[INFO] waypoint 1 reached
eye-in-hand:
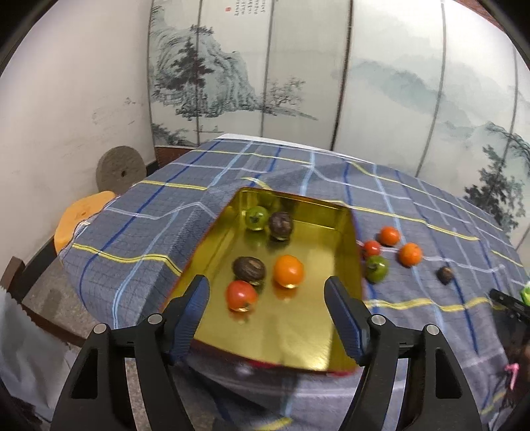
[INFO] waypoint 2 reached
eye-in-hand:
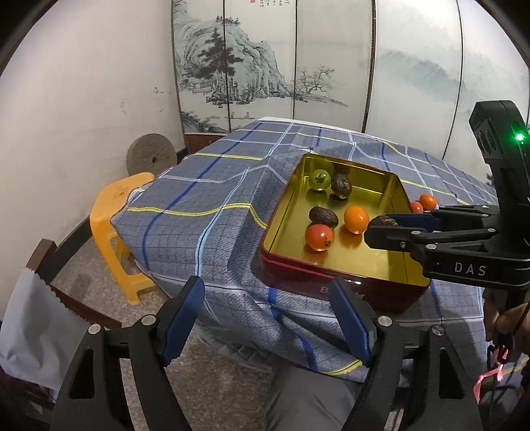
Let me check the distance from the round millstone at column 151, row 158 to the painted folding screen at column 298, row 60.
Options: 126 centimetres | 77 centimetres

126 centimetres

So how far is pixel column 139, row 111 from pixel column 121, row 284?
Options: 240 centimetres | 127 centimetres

127 centimetres

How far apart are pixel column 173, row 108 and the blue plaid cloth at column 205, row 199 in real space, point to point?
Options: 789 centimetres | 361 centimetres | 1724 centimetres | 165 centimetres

165 centimetres

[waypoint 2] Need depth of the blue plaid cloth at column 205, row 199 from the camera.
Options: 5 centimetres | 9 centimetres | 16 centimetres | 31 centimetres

31 centimetres

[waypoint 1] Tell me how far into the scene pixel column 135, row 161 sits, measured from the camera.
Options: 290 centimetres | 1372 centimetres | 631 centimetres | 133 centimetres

133 centimetres

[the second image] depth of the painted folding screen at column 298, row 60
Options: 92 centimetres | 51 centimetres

92 centimetres

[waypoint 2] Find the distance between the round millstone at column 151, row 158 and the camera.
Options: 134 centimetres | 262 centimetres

134 centimetres

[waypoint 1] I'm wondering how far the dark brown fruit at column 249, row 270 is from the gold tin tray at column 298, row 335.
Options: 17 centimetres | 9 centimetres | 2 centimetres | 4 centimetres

9 centimetres

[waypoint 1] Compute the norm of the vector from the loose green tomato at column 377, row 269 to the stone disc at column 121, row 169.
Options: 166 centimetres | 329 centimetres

166 centimetres

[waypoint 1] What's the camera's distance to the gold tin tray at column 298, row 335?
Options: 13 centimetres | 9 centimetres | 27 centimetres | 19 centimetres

19 centimetres

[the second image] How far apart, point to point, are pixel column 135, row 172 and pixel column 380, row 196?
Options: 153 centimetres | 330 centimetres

153 centimetres

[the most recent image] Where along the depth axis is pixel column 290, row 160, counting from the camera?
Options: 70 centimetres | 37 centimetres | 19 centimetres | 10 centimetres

37 centimetres

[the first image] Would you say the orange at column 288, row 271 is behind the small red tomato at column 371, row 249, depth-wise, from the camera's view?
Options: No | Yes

No

